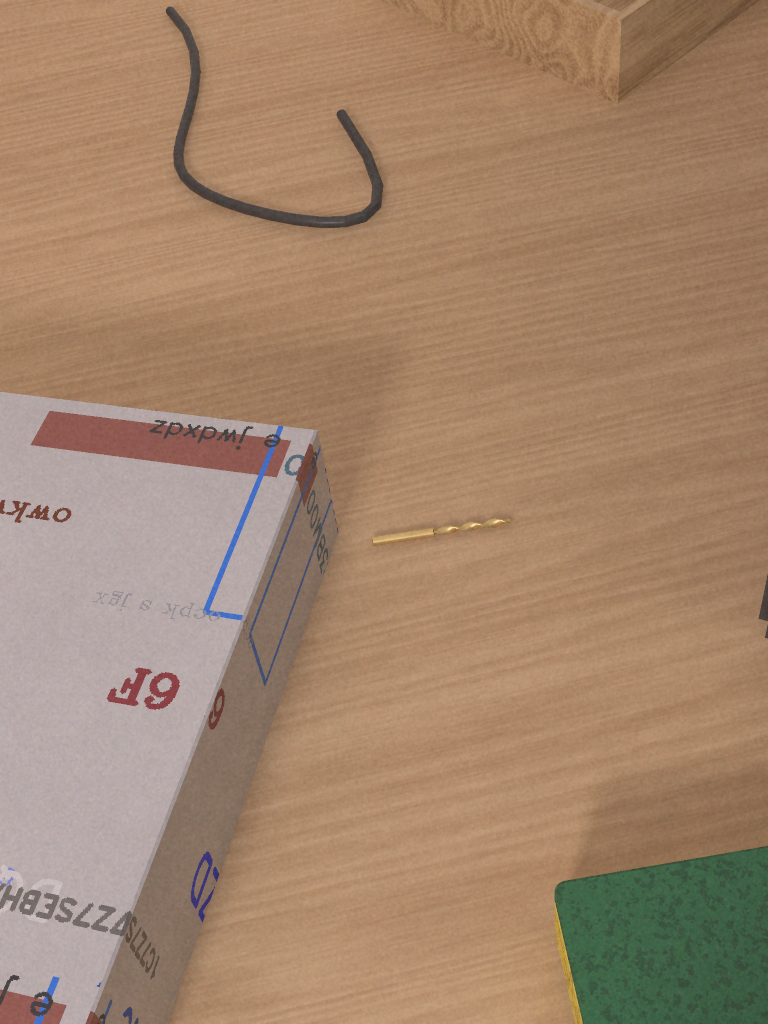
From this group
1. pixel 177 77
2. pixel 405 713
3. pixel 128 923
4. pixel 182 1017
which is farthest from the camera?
pixel 177 77

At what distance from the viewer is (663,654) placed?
1.383 ft

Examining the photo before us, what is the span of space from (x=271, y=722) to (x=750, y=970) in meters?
0.163

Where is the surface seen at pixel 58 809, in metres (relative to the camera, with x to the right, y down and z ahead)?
(-0.085, 0.078, 0.346)

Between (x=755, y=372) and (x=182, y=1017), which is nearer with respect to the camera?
(x=182, y=1017)

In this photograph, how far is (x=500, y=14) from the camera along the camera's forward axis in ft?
2.084

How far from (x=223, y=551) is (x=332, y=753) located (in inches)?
2.85

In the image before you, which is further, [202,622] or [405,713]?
[405,713]

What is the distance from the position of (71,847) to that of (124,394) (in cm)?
22.8

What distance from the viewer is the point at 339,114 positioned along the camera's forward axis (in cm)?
62.4

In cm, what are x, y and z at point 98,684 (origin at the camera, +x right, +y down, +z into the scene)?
(-8.0, 4.8, 37.0)

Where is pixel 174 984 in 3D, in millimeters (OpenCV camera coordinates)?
(-58, 130, 363)

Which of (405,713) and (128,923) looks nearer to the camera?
(128,923)

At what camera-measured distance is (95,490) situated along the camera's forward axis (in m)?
0.417

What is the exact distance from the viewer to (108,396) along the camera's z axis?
1.717 feet

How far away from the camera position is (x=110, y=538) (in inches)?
15.91

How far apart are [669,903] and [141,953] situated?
0.136 metres

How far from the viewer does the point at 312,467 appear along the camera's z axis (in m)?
0.425

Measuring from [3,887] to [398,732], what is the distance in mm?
131

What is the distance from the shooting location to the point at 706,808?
0.387 m

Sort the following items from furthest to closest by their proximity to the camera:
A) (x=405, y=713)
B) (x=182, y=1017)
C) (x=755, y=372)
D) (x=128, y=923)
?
(x=755, y=372), (x=405, y=713), (x=182, y=1017), (x=128, y=923)

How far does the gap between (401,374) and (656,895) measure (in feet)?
0.785

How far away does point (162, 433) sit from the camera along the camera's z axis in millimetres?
431
